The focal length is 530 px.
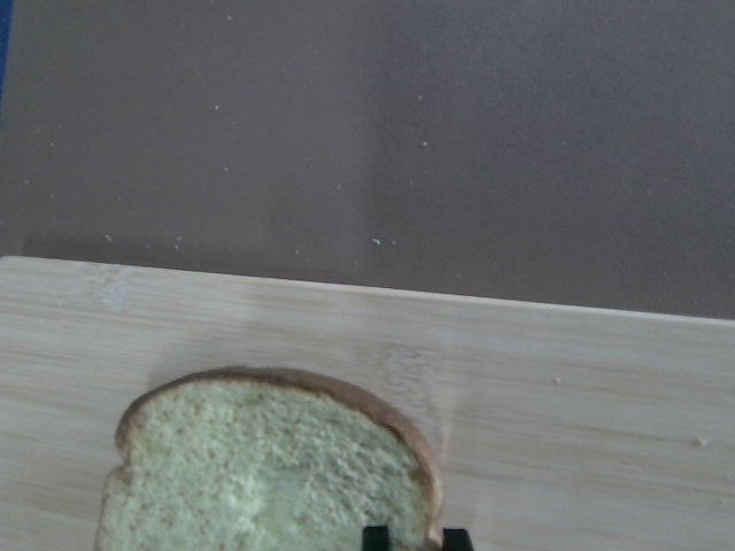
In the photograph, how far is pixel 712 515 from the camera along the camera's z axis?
0.505ft

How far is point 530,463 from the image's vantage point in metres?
0.163

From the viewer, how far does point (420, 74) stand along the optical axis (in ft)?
0.621

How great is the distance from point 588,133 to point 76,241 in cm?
19.8

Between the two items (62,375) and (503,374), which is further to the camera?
(62,375)

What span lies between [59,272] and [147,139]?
0.201 ft

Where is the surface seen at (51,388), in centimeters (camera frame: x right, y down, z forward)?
(-11.8, 4.3, 19.7)

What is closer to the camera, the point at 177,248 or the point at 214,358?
the point at 214,358

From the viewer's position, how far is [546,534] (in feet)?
0.532

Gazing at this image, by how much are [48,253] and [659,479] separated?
23.5 centimetres

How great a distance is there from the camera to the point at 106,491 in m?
0.171

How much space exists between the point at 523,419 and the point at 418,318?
4.5cm

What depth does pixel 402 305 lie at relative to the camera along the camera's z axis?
174mm

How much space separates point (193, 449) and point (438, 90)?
145 millimetres

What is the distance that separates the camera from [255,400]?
16.2cm

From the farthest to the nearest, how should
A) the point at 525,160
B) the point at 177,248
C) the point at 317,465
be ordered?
the point at 177,248, the point at 525,160, the point at 317,465

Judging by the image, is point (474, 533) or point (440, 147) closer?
point (474, 533)

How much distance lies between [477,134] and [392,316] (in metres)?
0.070

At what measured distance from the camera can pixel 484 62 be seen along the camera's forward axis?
0.185 metres

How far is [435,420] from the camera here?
16.9 cm

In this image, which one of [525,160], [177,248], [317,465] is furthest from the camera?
[177,248]

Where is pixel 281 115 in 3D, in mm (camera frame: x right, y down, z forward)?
(-33, -60, 200)

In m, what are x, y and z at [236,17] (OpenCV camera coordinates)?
(-0.051, -0.099, 0.205)
